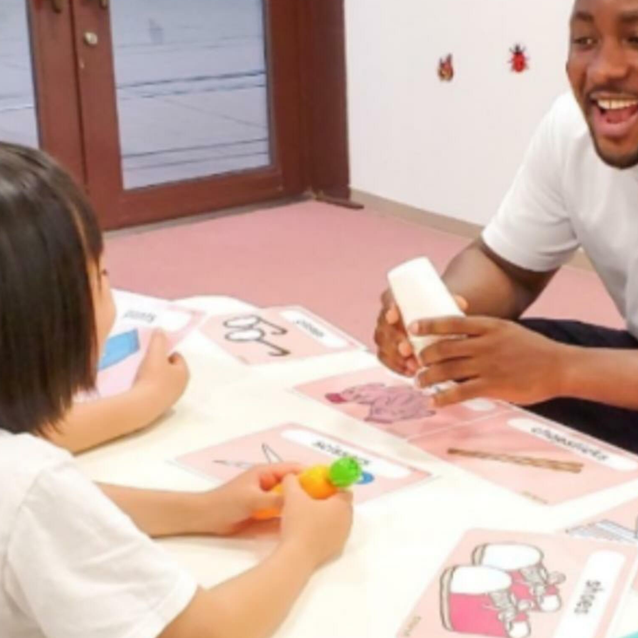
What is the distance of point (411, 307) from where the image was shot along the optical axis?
4.76 ft

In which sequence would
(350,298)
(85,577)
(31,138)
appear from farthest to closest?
(31,138)
(350,298)
(85,577)

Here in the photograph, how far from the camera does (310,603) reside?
42.3 inches

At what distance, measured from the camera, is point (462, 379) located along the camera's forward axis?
4.84 ft

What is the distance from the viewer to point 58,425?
44.9 inches

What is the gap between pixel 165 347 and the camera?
5.18 ft

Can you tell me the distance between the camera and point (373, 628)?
103cm

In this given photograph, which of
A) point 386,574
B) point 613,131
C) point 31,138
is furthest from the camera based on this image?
point 31,138

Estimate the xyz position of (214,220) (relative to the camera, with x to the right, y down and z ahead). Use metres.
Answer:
(-0.36, -0.34, 4.65)

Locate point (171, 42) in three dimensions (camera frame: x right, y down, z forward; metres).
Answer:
(-0.53, -1.00, 4.87)

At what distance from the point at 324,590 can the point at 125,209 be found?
3.52 meters

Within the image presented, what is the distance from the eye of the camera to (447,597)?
1.07 m

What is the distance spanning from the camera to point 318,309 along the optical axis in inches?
142

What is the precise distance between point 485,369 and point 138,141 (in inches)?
137

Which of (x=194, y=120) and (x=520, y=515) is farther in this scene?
(x=194, y=120)

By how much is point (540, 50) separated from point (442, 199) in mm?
680

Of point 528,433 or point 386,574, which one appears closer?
point 386,574

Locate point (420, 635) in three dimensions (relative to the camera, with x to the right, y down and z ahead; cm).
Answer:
(8, 24, 102)

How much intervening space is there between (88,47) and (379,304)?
4.52 ft

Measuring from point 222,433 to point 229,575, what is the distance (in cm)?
32

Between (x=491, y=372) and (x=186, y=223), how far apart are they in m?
3.23

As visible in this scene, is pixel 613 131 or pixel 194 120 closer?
pixel 613 131

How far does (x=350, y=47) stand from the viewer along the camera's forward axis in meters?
4.61
